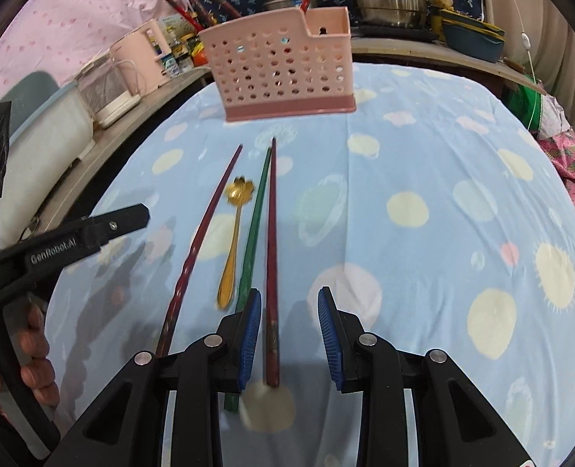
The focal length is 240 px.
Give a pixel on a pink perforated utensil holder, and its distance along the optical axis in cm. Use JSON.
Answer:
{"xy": [283, 73], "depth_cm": 23.7}

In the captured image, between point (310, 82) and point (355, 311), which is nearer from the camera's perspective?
point (355, 311)

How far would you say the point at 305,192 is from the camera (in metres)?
0.195

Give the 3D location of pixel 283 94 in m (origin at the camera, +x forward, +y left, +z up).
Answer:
(0.261, 0.005, 0.175)

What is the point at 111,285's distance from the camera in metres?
0.183

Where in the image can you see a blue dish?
(471, 34)

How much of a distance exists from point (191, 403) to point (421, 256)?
0.151 m

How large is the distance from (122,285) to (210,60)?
285mm

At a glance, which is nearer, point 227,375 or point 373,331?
point 227,375

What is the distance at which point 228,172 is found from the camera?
233 mm

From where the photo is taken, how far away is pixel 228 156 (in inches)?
9.97

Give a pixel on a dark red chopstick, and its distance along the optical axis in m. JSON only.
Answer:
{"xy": [202, 230], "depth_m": 0.195}

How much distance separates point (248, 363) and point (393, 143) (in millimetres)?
228

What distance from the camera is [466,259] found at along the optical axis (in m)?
0.129

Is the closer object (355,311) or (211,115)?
(355,311)

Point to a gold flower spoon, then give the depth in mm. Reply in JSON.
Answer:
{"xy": [236, 225], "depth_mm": 191}

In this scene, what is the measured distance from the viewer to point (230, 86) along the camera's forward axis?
0.863 ft

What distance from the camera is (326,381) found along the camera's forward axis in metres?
0.111

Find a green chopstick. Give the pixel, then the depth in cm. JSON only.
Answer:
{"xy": [255, 217], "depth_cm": 18.9}

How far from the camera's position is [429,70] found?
353 millimetres

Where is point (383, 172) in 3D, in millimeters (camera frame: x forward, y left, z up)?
(190, -83, 54)

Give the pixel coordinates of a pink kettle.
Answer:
[142, 53]

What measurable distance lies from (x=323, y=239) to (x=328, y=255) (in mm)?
14
